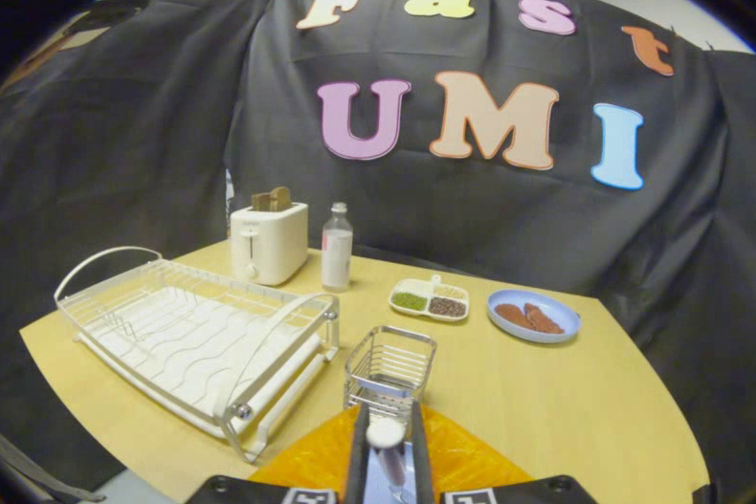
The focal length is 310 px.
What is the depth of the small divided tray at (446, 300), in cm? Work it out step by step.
Actual size: about 16.4 cm
Edges: (392, 289), (469, 303)
Size in the image = sqrt((469 - 392)^2 + (303 - 289)^2) = 78 px
Depth = focal length * actual size / size in the image = 310 * 16.4 / 78 = 65.2 cm
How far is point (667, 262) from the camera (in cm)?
69.7
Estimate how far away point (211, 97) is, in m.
0.74
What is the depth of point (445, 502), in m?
0.06
